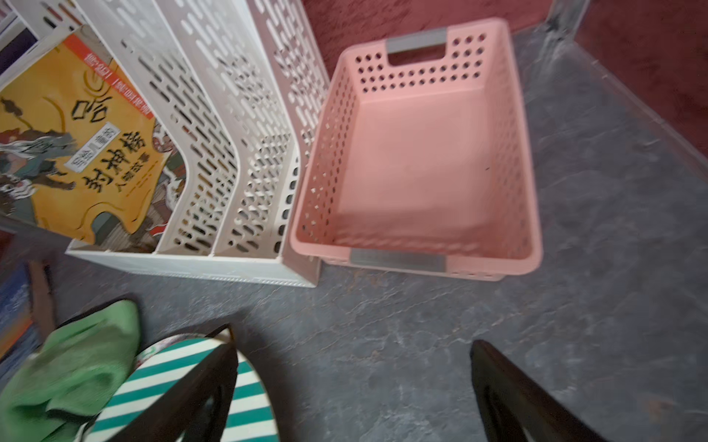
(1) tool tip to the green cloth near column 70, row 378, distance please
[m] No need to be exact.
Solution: 0.38 metres.
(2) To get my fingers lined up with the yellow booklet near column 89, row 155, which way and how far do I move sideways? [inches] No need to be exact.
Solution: It's 11 inches left.
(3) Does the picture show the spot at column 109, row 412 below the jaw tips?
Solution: Yes.
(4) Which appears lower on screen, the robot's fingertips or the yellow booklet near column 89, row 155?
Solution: In the picture, the robot's fingertips appear lower than the yellow booklet near column 89, row 155.
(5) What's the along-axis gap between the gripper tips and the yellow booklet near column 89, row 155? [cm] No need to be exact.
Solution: 19 centimetres ahead.
